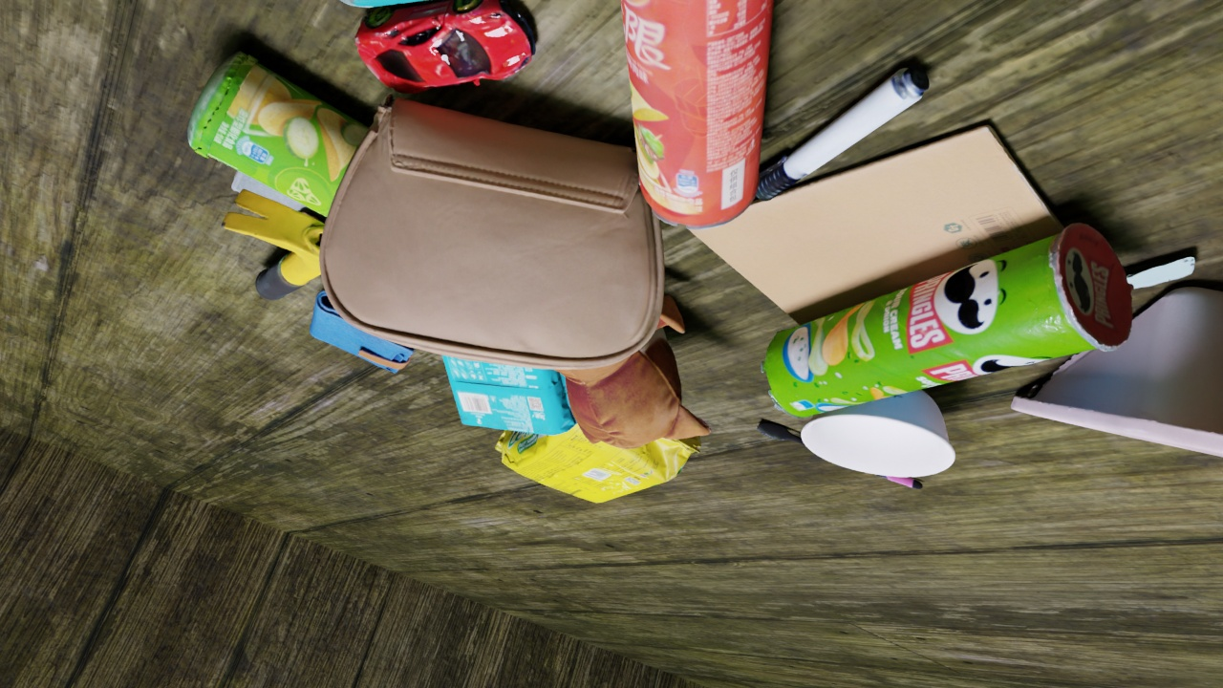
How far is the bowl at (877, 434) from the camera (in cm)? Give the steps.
Edge pixels: (808, 449), (943, 417)
Real size parallel to the image plane: about 11.3 cm
Size in pixels = sqrt((943 - 808)^2 + (449 - 417)^2) = 139 px
Focal length: about 880 px
Distance from the camera = focal length * real size / size in pixels = 880 * 11.3 / 139 = 71.5 cm
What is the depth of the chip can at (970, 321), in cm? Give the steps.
Edge pixels: (774, 403), (1125, 274)
Real size parallel to the image plane: about 24.3 cm
Size in pixels = sqrt((1125 - 774)^2 + (403 - 274)^2) = 374 px
Distance from the camera = focal length * real size / size in pixels = 880 * 24.3 / 374 = 57.2 cm
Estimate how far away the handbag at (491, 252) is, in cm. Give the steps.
Edge pixels: (322, 236), (661, 236)
Real size parallel to the image plane: about 21.0 cm
Size in pixels = 661 - 322 = 339 px
Distance from the camera = focal length * real size / size in pixels = 880 * 21.0 / 339 = 54.5 cm
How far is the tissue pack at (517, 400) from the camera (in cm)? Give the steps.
Edge pixels: (443, 357), (574, 425)
Real size parallel to the image plane: about 14.2 cm
Size in pixels = sqrt((574 - 443)^2 + (425 - 357)^2) = 148 px
Distance from the camera = focal length * real size / size in pixels = 880 * 14.2 / 148 = 84.4 cm
